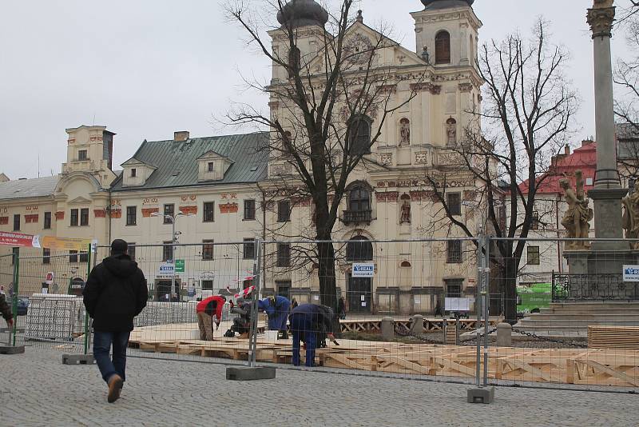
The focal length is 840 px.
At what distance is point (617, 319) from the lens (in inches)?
794

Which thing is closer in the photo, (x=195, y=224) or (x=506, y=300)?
(x=506, y=300)

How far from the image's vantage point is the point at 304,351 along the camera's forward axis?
16469 mm

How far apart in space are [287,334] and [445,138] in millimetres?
40061

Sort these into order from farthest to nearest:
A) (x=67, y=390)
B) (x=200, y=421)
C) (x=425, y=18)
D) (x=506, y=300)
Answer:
(x=425, y=18) → (x=506, y=300) → (x=67, y=390) → (x=200, y=421)

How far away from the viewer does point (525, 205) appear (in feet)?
120

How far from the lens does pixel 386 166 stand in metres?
55.1

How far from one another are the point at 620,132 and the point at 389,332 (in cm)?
4277

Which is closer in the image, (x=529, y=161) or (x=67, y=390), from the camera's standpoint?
(x=67, y=390)

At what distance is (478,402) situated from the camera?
431 inches

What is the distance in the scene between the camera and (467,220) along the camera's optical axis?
53.8m

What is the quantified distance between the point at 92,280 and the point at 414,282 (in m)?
7.03

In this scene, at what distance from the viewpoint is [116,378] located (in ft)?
32.7

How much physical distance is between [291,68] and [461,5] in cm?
3257

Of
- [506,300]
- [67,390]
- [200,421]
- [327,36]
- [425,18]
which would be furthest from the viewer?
[425,18]

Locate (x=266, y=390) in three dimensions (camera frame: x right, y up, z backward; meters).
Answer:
(-0.75, -2.48, -11.75)

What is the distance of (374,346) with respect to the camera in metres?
16.7

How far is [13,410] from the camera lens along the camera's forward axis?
9.41 meters

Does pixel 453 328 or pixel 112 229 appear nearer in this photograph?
pixel 453 328

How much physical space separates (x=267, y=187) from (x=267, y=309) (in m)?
42.3

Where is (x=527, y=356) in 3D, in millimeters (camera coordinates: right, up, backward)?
(3606, -2471, -14508)

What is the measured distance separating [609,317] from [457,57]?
38927mm

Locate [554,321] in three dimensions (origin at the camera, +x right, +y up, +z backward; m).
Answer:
(6.09, -2.78, -21.66)
